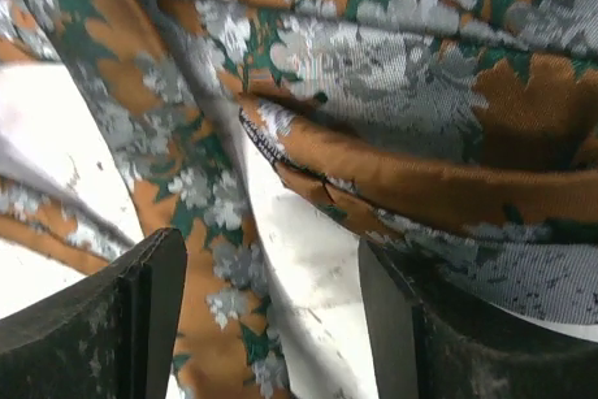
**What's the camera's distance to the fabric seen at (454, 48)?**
106 millimetres

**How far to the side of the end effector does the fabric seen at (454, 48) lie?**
right: 40 millimetres

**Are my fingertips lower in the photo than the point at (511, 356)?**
no

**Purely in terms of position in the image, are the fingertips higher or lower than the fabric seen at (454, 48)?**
lower

